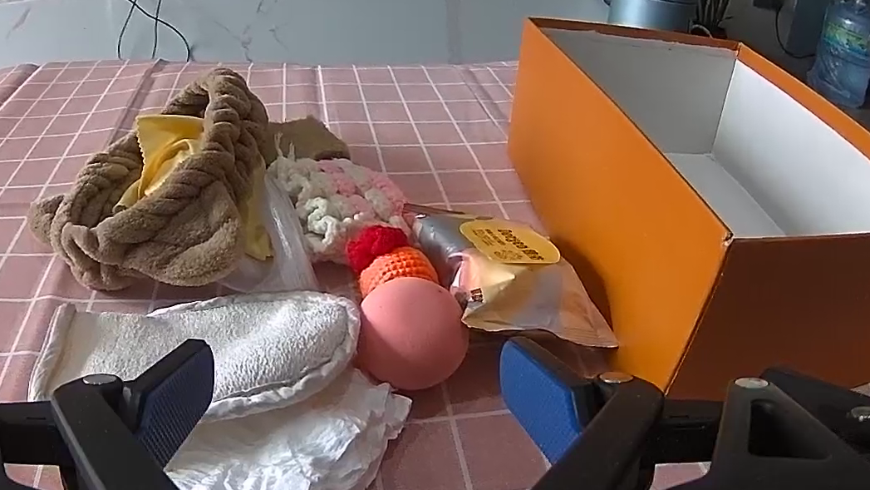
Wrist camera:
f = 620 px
1. Which is the far one, the packet near column 508, row 275 or the orange box near column 696, row 260?
The packet
2. Jaw opening for the pink round sponge near column 415, row 339? (Unit: m)
0.049 m
